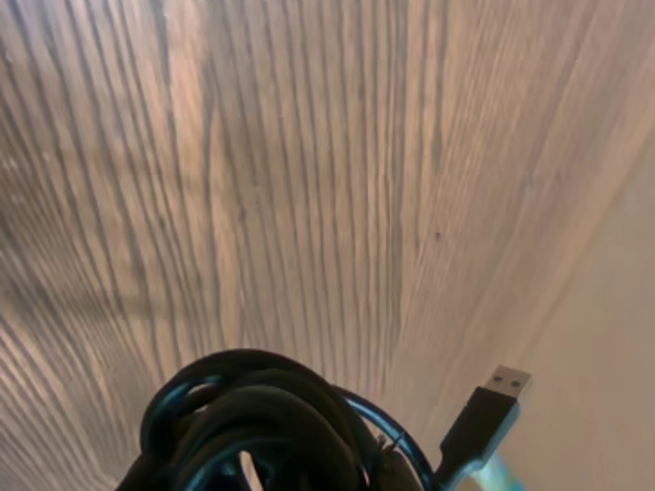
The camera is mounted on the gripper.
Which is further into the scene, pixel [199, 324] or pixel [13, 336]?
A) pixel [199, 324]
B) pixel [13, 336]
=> A)
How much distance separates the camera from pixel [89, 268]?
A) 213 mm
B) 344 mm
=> A)
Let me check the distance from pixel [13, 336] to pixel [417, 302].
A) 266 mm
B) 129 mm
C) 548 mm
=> A)
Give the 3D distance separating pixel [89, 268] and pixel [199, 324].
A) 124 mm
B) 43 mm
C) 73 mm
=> C)
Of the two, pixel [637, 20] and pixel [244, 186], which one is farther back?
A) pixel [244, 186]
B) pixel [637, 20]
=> B)
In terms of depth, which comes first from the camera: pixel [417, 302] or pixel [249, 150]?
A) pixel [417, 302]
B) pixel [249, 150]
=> B)
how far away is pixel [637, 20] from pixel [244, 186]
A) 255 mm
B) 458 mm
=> A)
